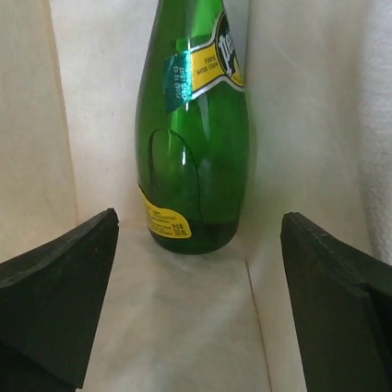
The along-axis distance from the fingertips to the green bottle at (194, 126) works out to 0.07 m.
